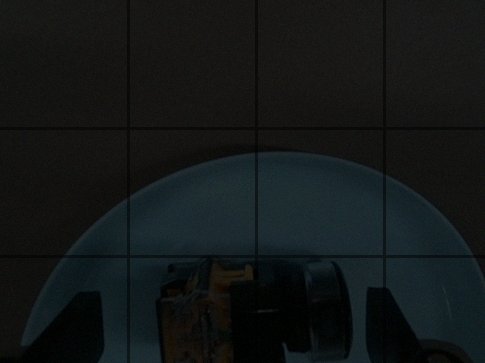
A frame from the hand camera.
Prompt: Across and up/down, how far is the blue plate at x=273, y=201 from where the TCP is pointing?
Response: 1.4 cm to the right, then 3.3 cm up

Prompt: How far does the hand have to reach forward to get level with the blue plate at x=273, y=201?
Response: About 1.3 cm

